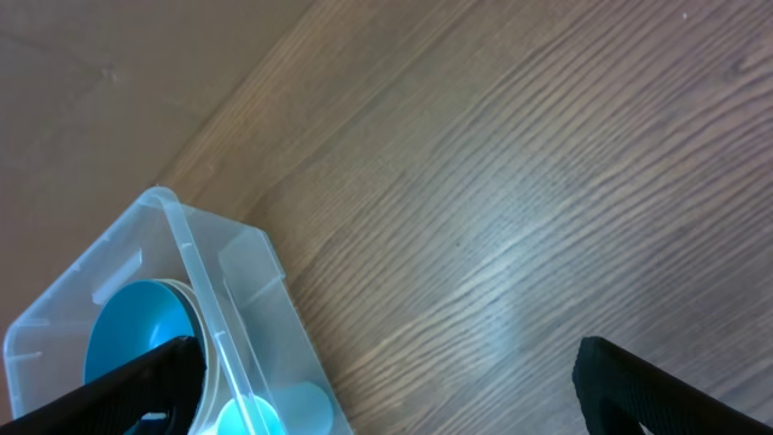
The blue bowl at pixel [146, 314] lies roughly 43.5 cm from the fingertips.
